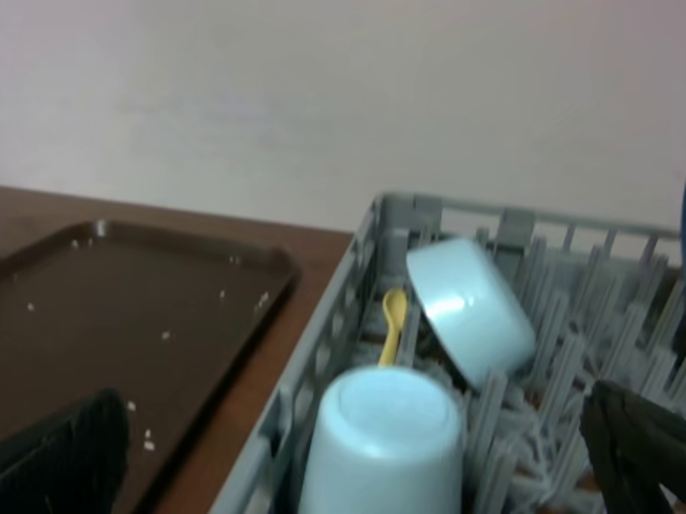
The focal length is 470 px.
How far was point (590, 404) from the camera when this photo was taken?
0.286 feet

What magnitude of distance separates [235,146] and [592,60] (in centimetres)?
43.7

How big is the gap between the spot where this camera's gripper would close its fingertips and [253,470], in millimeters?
114

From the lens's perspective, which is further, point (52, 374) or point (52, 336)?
point (52, 336)

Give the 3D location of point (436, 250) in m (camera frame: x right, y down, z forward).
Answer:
(0.067, -0.005, 0.333)

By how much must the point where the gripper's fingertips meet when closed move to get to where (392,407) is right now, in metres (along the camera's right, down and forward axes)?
(0.019, 0.025, 0.087)

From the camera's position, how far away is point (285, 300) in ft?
1.580

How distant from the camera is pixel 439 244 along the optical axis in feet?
1.115

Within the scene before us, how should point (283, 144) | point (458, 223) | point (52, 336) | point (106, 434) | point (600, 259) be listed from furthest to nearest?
point (283, 144)
point (458, 223)
point (600, 259)
point (52, 336)
point (106, 434)

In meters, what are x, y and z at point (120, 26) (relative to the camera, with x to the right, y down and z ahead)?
(-0.280, -0.291, 0.580)

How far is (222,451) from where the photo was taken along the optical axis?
1.025 feet

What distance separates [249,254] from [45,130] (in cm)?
37.9

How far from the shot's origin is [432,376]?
365 mm

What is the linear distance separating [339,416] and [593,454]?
0.346 ft

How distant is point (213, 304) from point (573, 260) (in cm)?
37.2

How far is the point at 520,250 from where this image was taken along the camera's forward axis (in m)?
0.494

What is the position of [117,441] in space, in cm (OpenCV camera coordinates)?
(-4.6, 3.8, 9.4)

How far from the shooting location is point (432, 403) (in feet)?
0.611

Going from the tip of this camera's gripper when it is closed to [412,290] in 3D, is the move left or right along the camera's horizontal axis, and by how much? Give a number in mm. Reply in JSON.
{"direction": "right", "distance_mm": 48}

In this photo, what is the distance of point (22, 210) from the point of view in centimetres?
63.7

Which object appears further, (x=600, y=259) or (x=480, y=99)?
(x=480, y=99)

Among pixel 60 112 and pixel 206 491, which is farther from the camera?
pixel 60 112

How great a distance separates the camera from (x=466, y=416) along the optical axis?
331mm

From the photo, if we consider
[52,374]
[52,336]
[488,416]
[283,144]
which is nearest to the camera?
[488,416]

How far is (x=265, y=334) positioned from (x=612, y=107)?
17.84 inches

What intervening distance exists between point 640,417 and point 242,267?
48.6 cm

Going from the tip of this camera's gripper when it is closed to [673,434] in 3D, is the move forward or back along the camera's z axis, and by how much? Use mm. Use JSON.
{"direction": "back", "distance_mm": 26}
